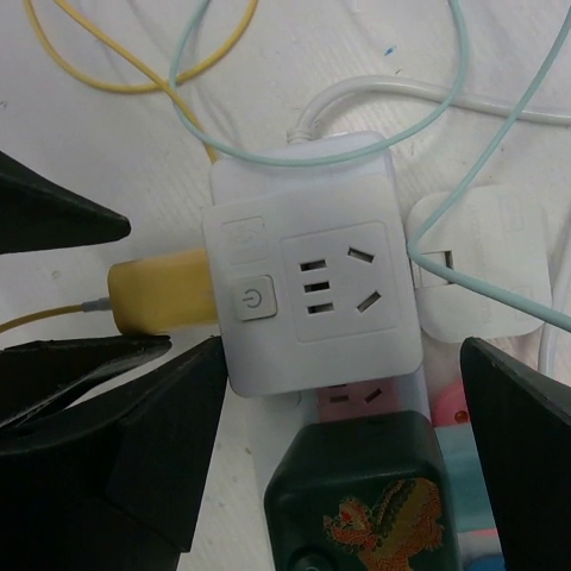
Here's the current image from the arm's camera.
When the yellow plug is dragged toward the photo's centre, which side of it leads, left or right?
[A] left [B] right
[B] right
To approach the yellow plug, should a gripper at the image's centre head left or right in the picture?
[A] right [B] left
[B] left
